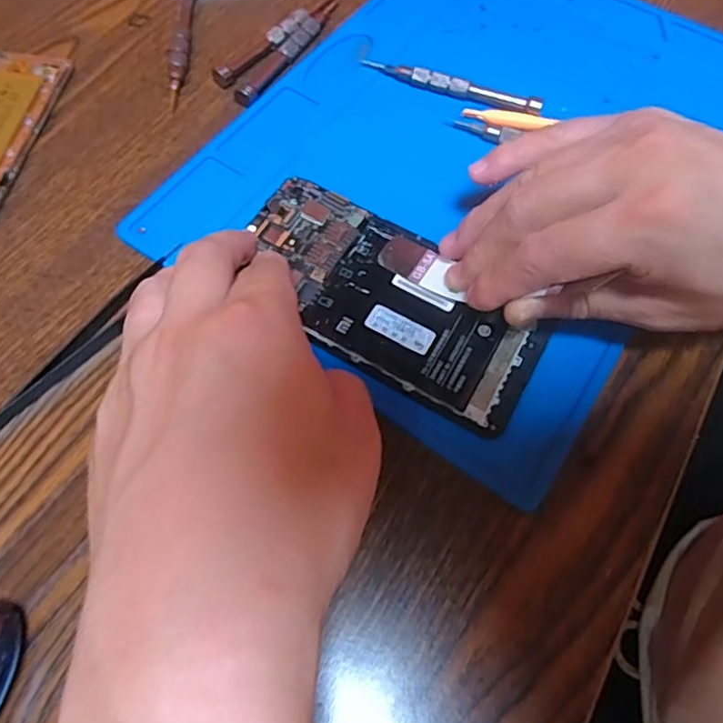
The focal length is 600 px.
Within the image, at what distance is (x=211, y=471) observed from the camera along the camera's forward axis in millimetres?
160

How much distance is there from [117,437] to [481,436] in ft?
0.457

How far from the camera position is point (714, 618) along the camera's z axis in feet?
1.092

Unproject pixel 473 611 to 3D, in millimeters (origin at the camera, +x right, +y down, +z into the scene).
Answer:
(41, 90, 228)

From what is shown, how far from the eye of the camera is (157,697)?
0.135 metres

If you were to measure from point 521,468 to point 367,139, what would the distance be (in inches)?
7.61

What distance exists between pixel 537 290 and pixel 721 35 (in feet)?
0.853

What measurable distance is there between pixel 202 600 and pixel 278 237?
0.593 feet

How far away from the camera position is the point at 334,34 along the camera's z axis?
1.146 feet

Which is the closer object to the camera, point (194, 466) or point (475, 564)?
point (194, 466)

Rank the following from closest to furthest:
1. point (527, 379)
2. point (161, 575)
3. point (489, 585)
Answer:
point (161, 575) → point (489, 585) → point (527, 379)

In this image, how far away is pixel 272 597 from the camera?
146 millimetres

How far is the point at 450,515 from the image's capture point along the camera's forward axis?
0.788 ft

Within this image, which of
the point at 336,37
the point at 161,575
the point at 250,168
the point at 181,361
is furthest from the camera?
the point at 336,37

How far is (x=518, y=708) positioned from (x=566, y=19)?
36.8 centimetres

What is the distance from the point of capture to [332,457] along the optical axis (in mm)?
174

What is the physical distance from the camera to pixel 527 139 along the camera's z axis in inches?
9.69

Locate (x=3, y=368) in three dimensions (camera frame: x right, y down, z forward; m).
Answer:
(-0.155, 0.002, 0.262)

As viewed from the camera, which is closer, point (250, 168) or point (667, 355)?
point (667, 355)

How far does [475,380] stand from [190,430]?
0.131m

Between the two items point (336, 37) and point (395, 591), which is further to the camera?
point (336, 37)

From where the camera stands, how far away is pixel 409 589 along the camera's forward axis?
0.761ft

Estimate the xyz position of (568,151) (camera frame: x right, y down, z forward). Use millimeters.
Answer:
(83, -84, 230)
